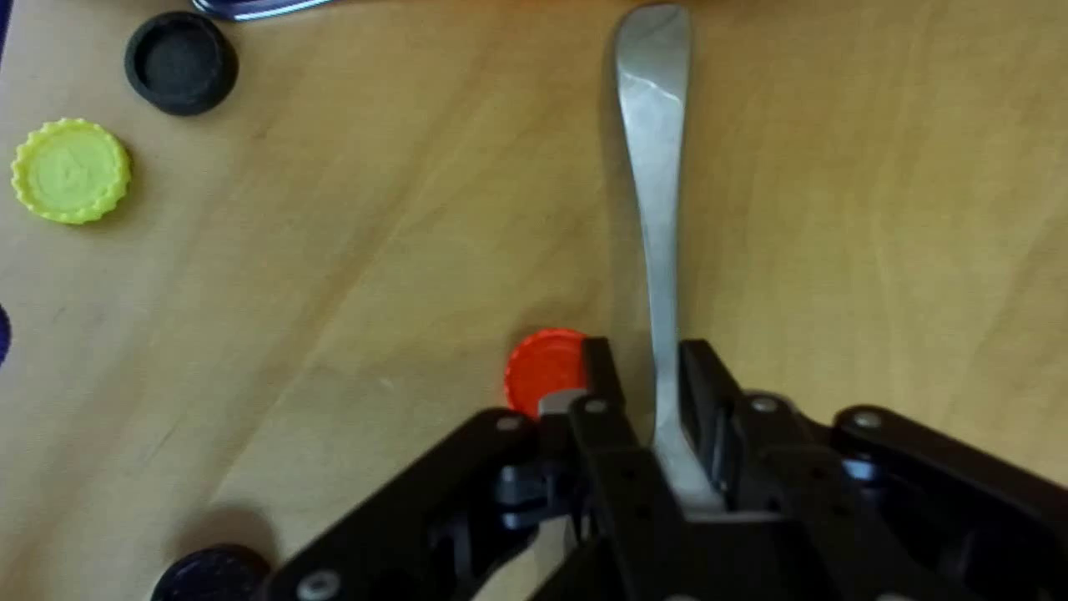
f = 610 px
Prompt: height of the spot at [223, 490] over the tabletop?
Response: around 0.0 inches

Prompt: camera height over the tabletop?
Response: around 7.1 inches

